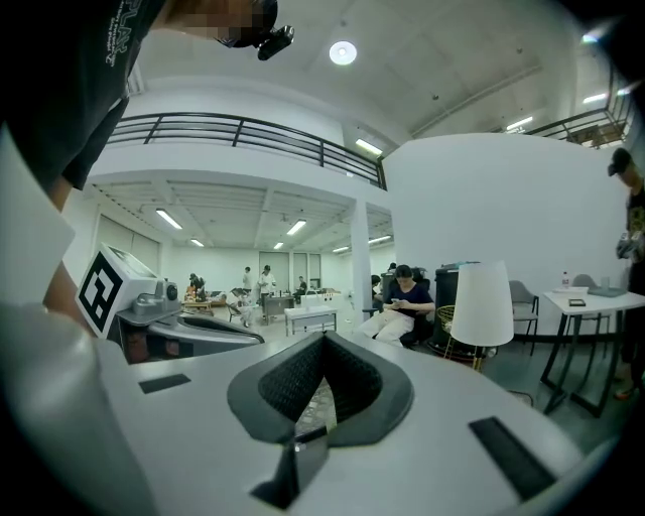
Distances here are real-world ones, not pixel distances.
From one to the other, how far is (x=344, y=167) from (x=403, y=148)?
140.4cm

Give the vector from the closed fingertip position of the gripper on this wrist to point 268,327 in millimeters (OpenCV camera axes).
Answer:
(-1391, 1742, 3468)

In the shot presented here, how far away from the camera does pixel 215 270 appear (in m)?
4.946

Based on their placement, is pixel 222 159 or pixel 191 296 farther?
pixel 191 296

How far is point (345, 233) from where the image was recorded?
4744 millimetres

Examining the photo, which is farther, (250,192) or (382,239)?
(382,239)

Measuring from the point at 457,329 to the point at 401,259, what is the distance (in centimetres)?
280.3

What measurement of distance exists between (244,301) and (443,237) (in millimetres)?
4036

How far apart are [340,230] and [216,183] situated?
135.50 inches

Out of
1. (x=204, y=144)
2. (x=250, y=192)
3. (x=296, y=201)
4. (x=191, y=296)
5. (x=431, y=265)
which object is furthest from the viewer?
(x=191, y=296)

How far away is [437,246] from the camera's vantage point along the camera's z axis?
2.152 meters

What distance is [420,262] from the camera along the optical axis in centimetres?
242.1

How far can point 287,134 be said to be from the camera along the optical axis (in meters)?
2.279

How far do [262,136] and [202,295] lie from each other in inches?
192.20

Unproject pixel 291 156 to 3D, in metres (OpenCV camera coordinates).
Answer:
(-0.543, -1.729, 2.324)

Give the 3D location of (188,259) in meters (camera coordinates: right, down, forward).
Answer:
(-4.929, 0.096, 4.532)

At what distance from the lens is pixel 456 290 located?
4.251ft

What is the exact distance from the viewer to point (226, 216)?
3338mm

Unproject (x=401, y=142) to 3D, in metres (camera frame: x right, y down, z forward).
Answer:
(2.548, -3.725, 3.952)

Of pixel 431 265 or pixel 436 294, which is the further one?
pixel 431 265

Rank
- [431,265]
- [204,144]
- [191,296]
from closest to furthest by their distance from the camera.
1. [204,144]
2. [431,265]
3. [191,296]

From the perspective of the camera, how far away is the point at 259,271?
5.499m

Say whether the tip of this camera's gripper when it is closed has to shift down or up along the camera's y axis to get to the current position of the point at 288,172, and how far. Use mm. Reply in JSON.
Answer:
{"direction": "up", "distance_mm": 1275}

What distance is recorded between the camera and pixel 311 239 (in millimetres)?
4838

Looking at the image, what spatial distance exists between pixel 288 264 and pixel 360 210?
3504mm

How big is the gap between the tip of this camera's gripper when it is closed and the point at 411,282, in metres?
1.673

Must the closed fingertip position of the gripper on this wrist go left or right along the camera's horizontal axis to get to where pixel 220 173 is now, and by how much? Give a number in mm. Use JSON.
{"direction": "left", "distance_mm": 1359}
